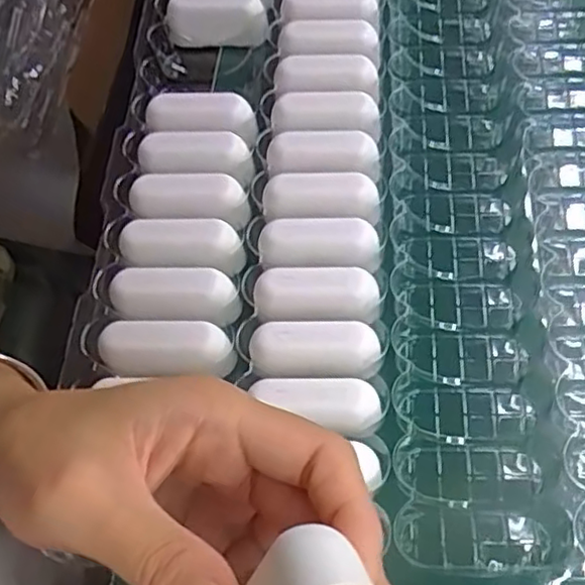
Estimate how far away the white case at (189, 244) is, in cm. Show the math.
Edge pixels: (119, 238), (244, 251)
Physical size: about 6.7 cm
Size in the image = sqrt((244 - 119)^2 + (251 - 238)^2) = 126 px
Focal length: about 640 px
Distance from the camera = focal length * physical size / size in the image = 640 * 6.7 / 126 = 34.0 cm
